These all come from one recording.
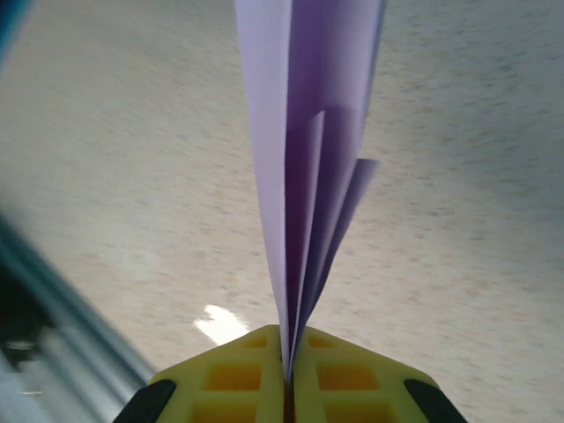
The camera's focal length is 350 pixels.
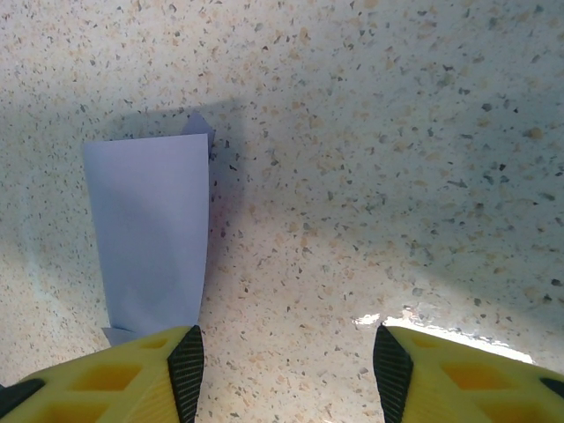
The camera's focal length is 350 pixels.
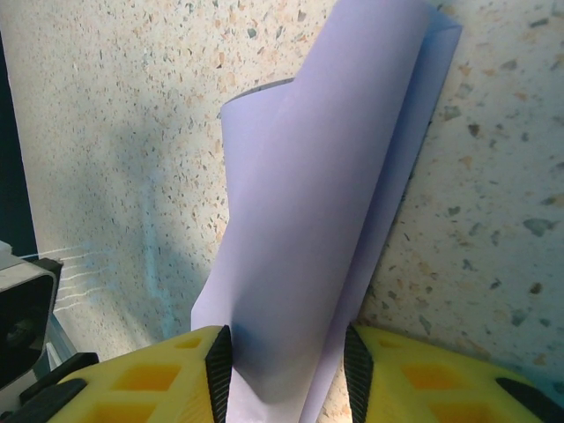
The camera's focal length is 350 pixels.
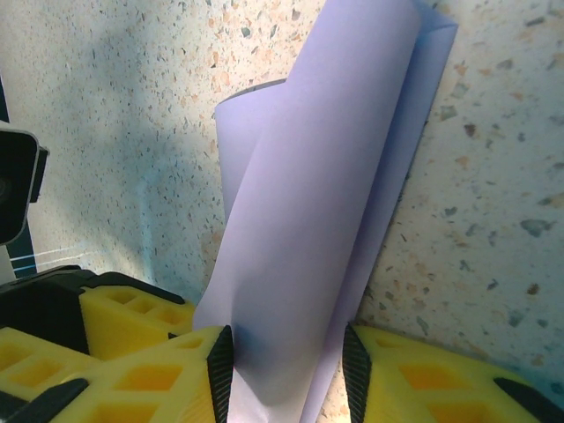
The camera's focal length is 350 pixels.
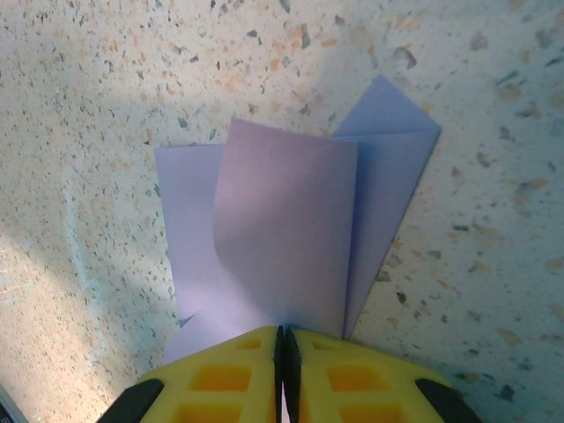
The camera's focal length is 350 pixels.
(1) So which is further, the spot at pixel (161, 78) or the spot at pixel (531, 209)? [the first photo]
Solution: spot at pixel (161, 78)
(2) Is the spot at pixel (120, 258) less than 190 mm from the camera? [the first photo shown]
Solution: Nope
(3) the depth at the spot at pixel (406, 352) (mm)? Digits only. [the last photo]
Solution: 73
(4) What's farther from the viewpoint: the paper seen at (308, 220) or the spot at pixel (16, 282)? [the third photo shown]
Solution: spot at pixel (16, 282)
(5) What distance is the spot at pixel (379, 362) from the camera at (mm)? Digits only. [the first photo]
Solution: 69
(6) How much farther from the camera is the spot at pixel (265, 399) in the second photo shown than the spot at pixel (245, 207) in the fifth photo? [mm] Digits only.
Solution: 69
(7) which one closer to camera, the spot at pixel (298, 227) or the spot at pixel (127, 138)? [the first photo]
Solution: spot at pixel (298, 227)
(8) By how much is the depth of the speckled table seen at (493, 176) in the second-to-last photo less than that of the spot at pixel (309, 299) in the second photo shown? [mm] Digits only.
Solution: 75
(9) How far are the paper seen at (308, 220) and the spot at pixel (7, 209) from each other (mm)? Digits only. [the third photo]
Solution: 663
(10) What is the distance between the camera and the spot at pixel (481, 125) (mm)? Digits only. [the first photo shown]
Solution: 239
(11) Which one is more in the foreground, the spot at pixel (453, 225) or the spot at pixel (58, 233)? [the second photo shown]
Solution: spot at pixel (453, 225)
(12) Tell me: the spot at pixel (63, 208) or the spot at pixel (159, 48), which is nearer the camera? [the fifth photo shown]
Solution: spot at pixel (159, 48)
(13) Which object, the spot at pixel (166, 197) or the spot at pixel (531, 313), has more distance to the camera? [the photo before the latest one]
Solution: spot at pixel (166, 197)
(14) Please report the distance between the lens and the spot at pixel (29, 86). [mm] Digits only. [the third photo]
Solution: 386
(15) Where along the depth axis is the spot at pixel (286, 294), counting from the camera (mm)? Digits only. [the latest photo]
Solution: 91
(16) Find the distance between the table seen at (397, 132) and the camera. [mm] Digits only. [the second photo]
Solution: 110
